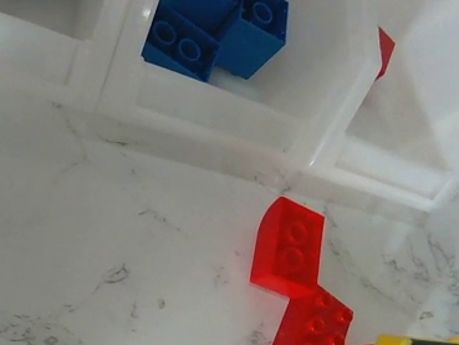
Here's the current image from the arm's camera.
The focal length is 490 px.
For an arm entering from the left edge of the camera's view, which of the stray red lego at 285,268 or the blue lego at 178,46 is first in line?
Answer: The blue lego
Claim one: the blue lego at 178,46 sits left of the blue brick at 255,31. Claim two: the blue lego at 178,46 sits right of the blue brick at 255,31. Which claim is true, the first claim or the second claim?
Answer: The first claim
